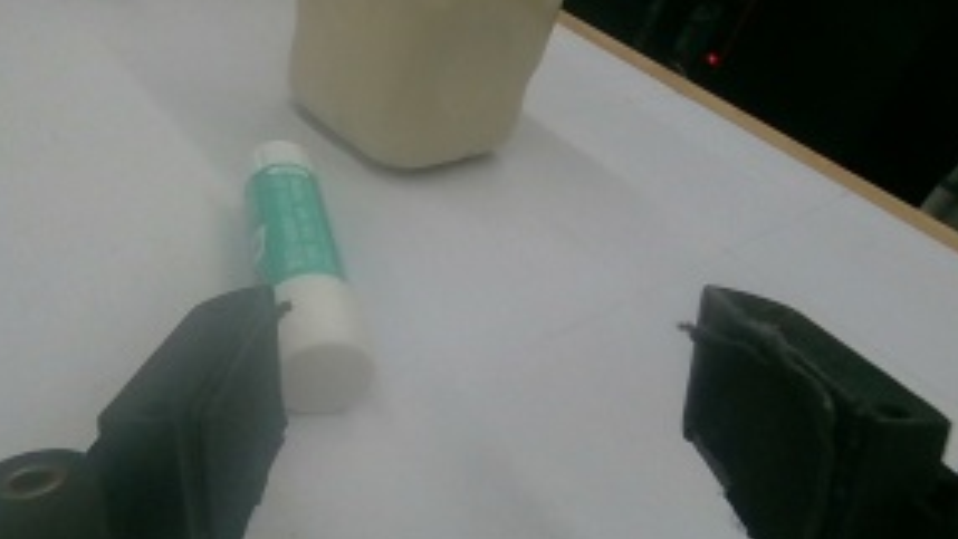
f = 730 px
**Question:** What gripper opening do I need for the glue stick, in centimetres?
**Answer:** 2 cm

